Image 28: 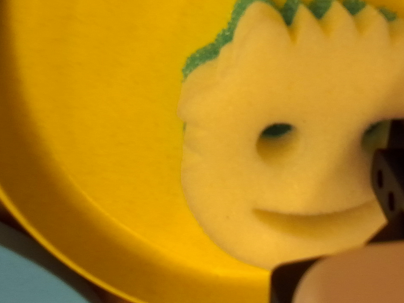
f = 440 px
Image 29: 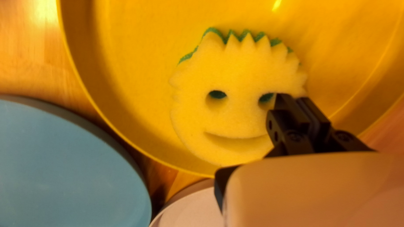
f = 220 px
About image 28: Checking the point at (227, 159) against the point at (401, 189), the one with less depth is the point at (401, 189).
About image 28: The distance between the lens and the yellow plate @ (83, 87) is 6.6 inches.
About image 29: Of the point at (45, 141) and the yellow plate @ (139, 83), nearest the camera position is the yellow plate @ (139, 83).
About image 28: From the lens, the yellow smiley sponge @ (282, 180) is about 6.0 inches away.
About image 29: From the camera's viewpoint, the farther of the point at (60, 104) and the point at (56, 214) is the point at (56, 214).
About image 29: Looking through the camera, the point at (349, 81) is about 7.3 inches away.
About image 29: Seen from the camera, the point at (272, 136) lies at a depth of 5.5 inches.
